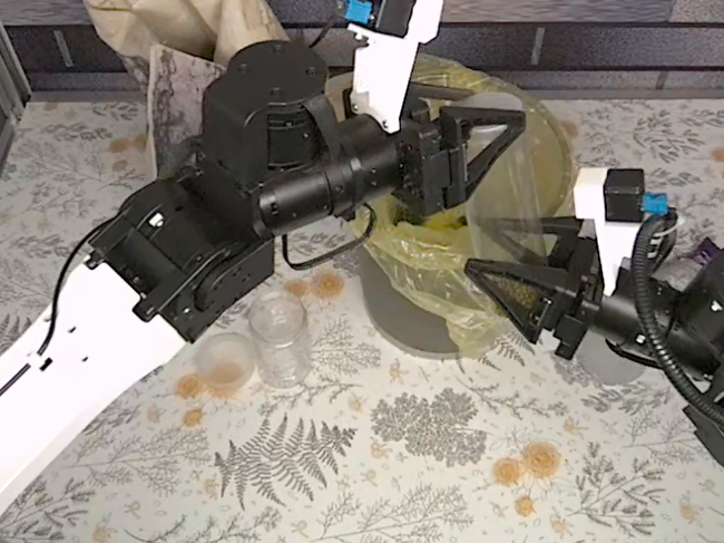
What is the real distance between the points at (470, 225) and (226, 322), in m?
0.461
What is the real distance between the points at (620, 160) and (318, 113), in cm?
81.4
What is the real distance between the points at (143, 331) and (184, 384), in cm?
54.0
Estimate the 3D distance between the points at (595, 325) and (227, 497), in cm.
46.5
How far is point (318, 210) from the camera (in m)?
0.512
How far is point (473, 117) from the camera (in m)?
0.528
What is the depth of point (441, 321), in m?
0.715
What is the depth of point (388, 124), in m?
0.530
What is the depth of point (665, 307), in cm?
60.7
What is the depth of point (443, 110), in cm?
52.0
